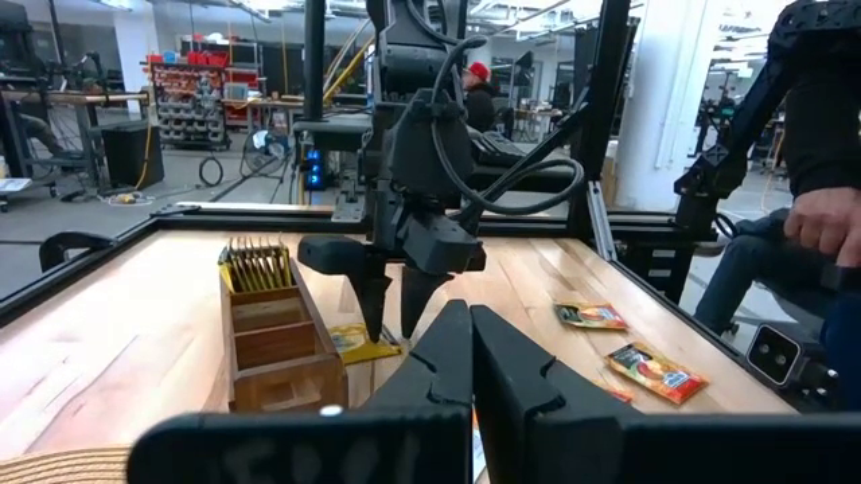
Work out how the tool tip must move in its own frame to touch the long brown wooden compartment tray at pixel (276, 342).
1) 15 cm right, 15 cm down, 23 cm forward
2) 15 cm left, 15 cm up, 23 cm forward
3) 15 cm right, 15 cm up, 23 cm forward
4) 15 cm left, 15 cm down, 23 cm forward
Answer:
4
